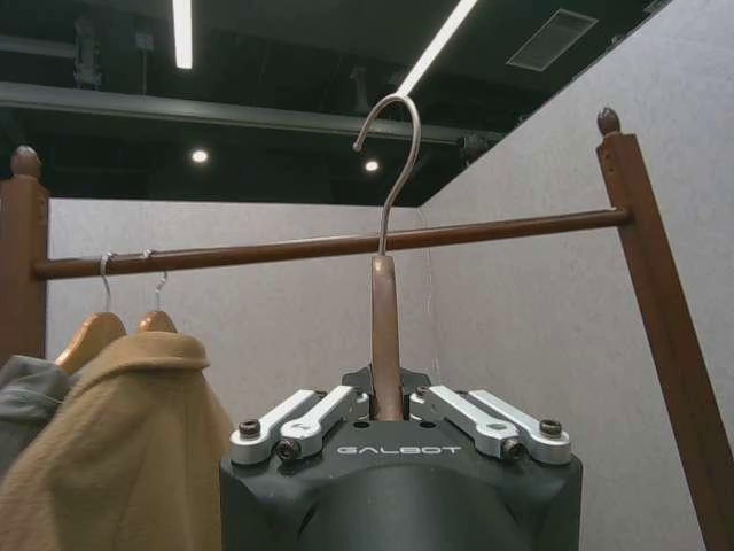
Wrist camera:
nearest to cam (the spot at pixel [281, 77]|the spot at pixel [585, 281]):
spot at pixel [585, 281]
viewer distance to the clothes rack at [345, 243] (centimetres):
52
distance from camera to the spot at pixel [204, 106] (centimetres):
383
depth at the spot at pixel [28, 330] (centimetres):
48
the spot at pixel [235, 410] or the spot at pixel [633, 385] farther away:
spot at pixel [235, 410]
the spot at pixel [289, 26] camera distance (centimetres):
323
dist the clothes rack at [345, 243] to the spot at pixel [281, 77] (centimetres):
432
